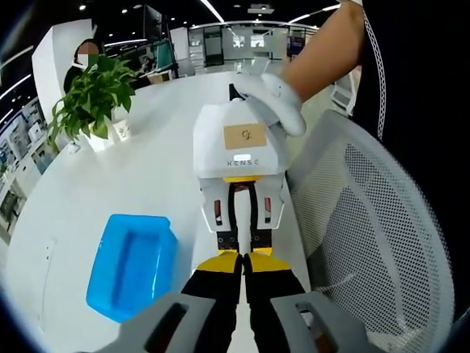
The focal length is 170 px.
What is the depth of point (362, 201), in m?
0.199
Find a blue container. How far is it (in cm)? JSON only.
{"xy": [133, 265], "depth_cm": 20.7}
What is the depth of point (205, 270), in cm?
8.2
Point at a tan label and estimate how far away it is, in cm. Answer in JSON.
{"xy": [248, 134], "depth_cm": 10.0}
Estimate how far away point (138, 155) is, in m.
0.437
